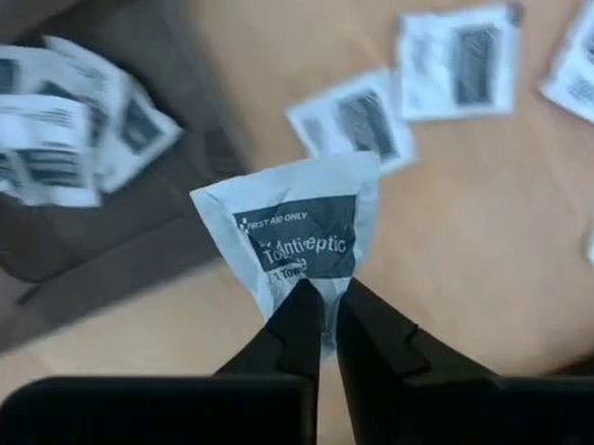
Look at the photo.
Give an estimate of the distance between the square white packet at x=293, y=235 and the spot at x=546, y=98. Approximately 0.174 m.
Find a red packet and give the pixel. Red packet not found.
Depth to the spot at x=390, y=176, please. Approximately 0.217 m.
